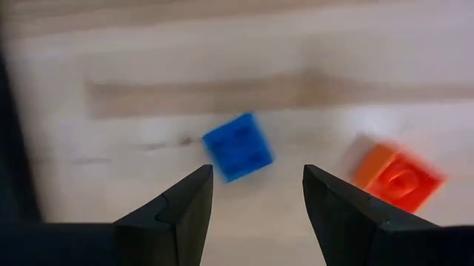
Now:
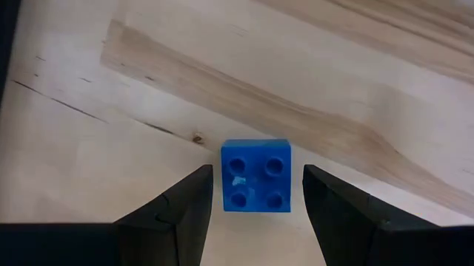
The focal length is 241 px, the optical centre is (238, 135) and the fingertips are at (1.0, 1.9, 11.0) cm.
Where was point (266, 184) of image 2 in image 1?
[244, 147]
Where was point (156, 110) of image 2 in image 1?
[148, 134]
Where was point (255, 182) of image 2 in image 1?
[237, 152]
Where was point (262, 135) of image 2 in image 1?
[231, 116]
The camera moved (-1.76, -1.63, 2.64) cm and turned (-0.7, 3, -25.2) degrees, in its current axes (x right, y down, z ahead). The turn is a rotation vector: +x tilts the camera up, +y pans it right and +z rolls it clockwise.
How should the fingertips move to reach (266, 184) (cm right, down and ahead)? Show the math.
In image 1: (244, 147)
Lens distortion: small
Corrected for the turn = (244, 147) rotated by (0.7, -3, 25.2) degrees = (227, 143)
Parallax in y = 143 - 184 = -41 px
Pixels from centre = 143 - 135 = 8 px
Depth = (focal length · move down - pixels from centre · move ahead) / parallax = (241 · (-1.63) - 8 · 2.64) / (-41) = (-392.83 - 21.12) / (-41) = -413.95 / (-41) = 10.1 cm
Right of the camera = (x - centre x) · depth / focal length = (266 - 238) · 10.1 / 241 = 1.2 cm
Down from the camera = (y - centre y) · depth / focal length = (184 - 135) · 10.1 / 241 = 2.1 cm
Offset = (right, down, depth) - fingertips = (1.2, 2.1, 10.1) - (1.0, 1.9, 11.0) = (0.2, 0.2, -0.9) cm
Between the fingers? yes
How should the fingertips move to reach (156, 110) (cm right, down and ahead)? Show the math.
In image 1: (148, 134)
Lens distortion: small
Corrected for the turn = (148, 134) rotated by (0.7, -3, 25.2) degrees = (144, 89)
Parallax in y = 89 - 110 = -21 px
Pixels from centre = 89 - 135 = -46 px
Depth = (focal length · move down - pixels from centre · move ahead) / parallax = (241 · (-1.63) - (-46) · 2.64) / (-21) = (-392.83 - (-121.44)) / (-21) = -271.39 / (-21) = 12.9 cm
Right of the camera = (x - centre x) · depth / focal length = (156 - 238) · 12.9 / 241 = -4.4 cm
Down from the camera = (y - centre y) · depth / focal length = (110 - 135) · 12.9 / 241 = -1.3 cm
Offset = (right, down, depth) - fingertips = (-4.4, -1.3, 12.9) - (1.0, 1.9, 11.0) = (-5.4, -3.2, 1.9) cm
Between the fingers? no
